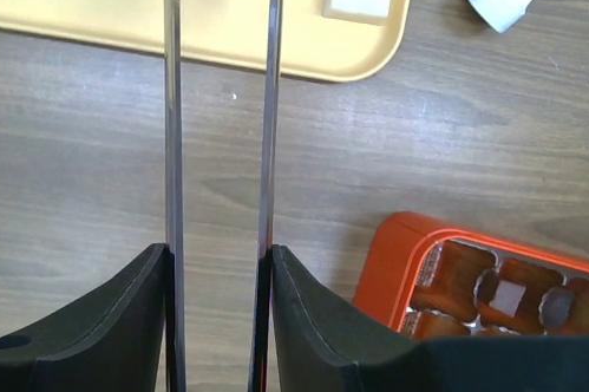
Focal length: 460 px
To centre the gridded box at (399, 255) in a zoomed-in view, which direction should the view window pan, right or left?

Right

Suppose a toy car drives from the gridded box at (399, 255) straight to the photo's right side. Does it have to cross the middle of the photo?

No

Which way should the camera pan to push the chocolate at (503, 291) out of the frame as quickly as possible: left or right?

Left

